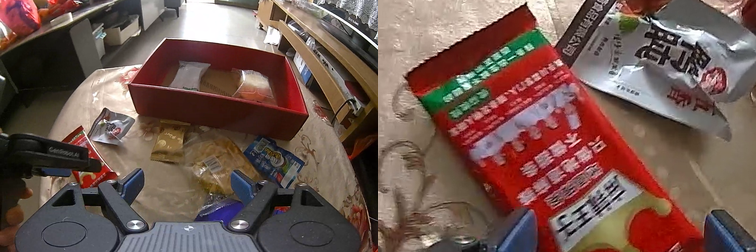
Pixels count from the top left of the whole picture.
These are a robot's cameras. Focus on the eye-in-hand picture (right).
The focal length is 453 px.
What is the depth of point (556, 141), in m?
0.167
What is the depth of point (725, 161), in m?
0.197
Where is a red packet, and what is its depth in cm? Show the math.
Position in the image: (557, 172)
Opposite edges: (512, 210), (617, 130)
Size in the image = sqrt((617 - 512)^2 + (210 - 130)^2) = 132 px
True size: about 5.1 cm
Depth = focal length * true size / size in the image = 453 * 5.1 / 132 = 17.5 cm
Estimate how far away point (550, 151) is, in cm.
16.6
